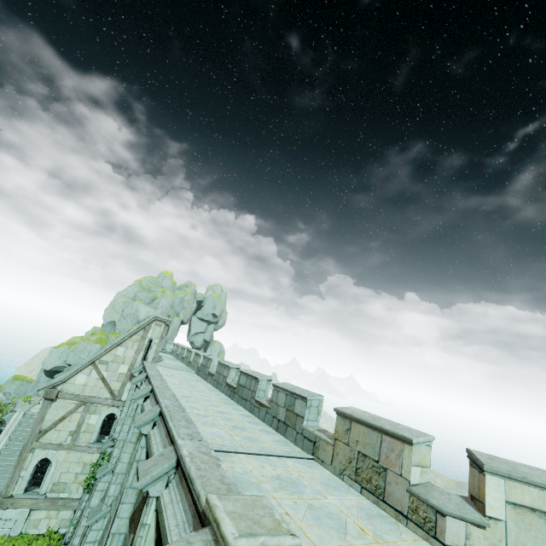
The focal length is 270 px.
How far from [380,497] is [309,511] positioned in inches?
73.0

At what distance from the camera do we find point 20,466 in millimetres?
15609

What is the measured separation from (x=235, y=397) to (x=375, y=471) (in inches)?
332

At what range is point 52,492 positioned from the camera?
52.8 ft

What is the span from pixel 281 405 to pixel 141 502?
475 cm

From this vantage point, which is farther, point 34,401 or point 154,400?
point 34,401

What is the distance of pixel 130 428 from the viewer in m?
11.6

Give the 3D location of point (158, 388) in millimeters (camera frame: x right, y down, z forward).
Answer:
(-4574, 4608, 10883)

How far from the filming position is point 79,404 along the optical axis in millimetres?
17312

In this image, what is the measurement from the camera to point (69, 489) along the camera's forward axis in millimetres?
16469

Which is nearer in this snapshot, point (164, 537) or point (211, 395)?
point (164, 537)

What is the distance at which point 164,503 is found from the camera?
5.21 meters

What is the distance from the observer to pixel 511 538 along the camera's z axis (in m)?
4.39

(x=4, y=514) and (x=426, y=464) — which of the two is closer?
(x=426, y=464)

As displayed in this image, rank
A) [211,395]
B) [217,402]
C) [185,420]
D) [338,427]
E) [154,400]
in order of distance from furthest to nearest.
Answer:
[211,395], [217,402], [154,400], [185,420], [338,427]

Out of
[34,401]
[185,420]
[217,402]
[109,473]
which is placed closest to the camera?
[185,420]

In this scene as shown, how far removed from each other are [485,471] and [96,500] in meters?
17.1

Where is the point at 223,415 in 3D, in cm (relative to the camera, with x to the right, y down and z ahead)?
(-174, 506, 967)

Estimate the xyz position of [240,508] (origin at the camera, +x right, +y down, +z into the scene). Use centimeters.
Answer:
(-42, 301, 349)

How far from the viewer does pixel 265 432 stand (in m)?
8.79

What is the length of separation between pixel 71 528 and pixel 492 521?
2153 centimetres

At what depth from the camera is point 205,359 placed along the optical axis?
766 inches

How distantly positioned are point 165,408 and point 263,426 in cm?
341
